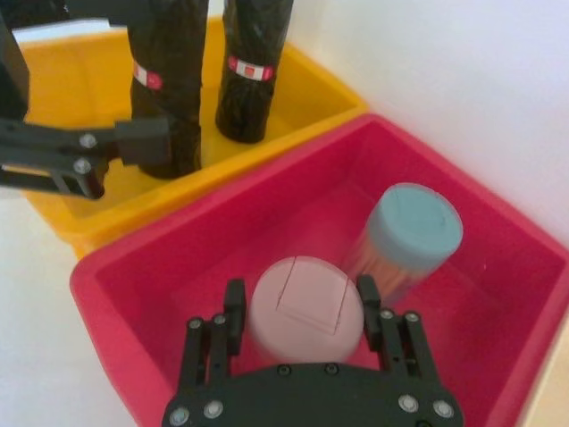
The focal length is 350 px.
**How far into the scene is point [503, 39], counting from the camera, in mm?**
216 mm

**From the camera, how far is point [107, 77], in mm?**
282 mm

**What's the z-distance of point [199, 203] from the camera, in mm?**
186 mm

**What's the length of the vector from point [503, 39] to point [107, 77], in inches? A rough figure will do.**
11 in

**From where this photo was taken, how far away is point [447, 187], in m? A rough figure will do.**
0.25 m

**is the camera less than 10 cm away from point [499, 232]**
no

